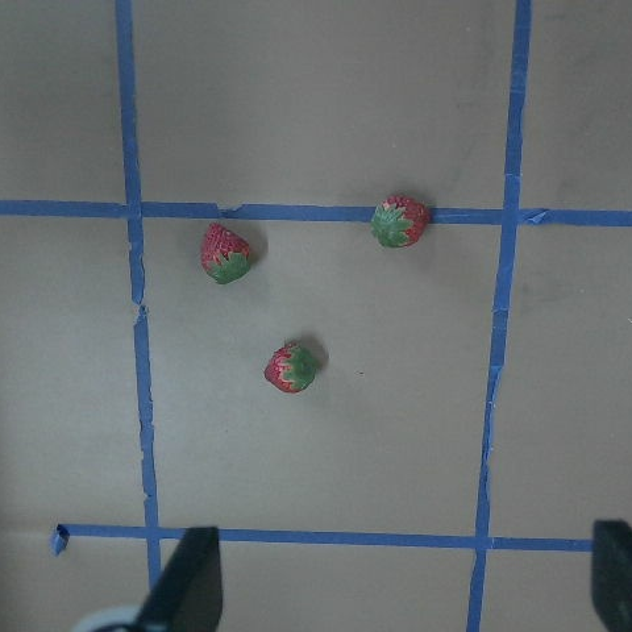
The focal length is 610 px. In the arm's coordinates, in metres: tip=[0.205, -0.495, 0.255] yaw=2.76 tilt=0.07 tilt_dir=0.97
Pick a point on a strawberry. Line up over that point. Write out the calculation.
Strawberry: at (399, 220)
Going straight down, the gripper lands at: (383, 338)
Gap right in the picture ≈ 0.010 m
Gap up in the picture ≈ 0.079 m
Picture right, in the arm's axes = (cos(yaw), sin(yaw)) = (cos(2.76), sin(2.76)) = (-0.928, 0.372)
Picture up, in the arm's axes = (-sin(yaw), cos(yaw)) = (-0.372, -0.928)
Move = gap right × picture right + gap up × picture up = 0.010 × (-0.928, 0.372) + 0.079 × (-0.372, -0.928) = (-0.039, -0.070) m
New position = tip + move = (0.205, -0.495) + (-0.039, -0.070) = (0.166, -0.565) m
Distance to move = √((-0.039)² + (-0.070)²) = 0.080 m
Lined up before the move (within 0.02 m)? 0.080 ≥ 0.02, so no
